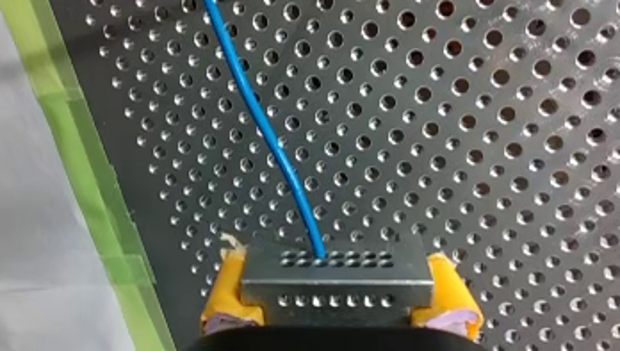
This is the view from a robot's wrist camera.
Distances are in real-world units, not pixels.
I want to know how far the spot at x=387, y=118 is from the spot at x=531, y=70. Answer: 79 millimeters.
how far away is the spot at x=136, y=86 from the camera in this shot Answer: 350 millimeters.
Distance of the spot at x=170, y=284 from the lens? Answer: 408 millimeters.
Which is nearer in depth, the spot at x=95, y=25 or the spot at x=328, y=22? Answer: The spot at x=328, y=22.
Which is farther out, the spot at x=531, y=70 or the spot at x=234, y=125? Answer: The spot at x=234, y=125.
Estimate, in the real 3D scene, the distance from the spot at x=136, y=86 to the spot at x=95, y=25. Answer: 43 millimeters.
